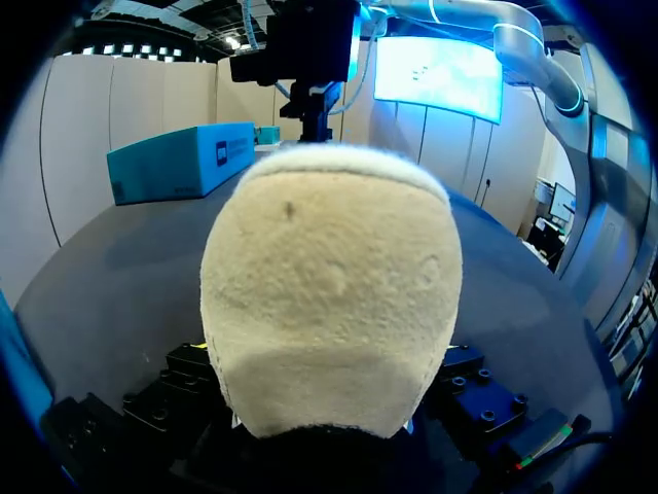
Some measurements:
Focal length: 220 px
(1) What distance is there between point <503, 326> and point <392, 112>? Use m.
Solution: 2.168 m
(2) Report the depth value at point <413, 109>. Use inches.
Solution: 65.3 in
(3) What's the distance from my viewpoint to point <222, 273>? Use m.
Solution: 0.048 m
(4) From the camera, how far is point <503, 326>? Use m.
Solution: 0.147 m
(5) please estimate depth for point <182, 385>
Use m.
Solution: 0.051 m
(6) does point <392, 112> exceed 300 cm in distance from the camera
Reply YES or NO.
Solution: NO
